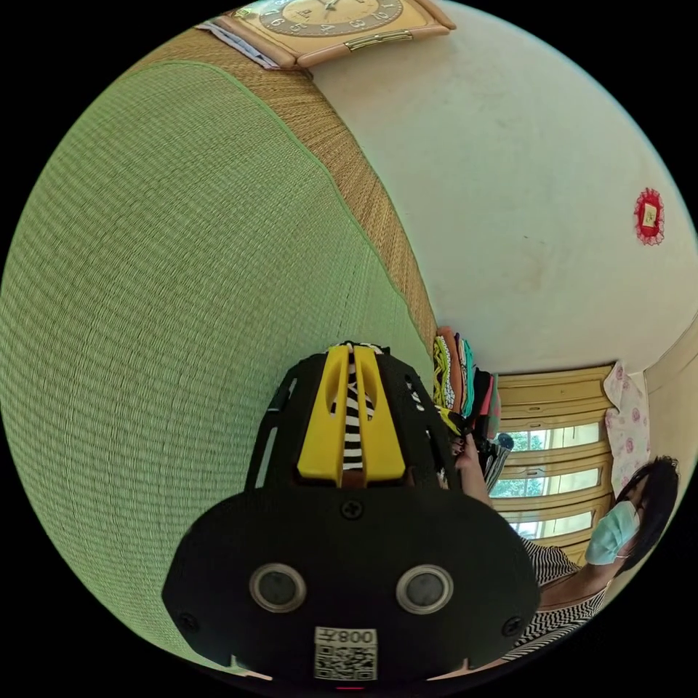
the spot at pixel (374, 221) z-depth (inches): 14.1
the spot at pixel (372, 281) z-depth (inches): 12.9
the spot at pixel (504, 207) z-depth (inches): 14.5
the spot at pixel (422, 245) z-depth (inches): 22.7
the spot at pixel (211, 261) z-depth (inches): 4.6
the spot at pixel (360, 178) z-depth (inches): 12.5
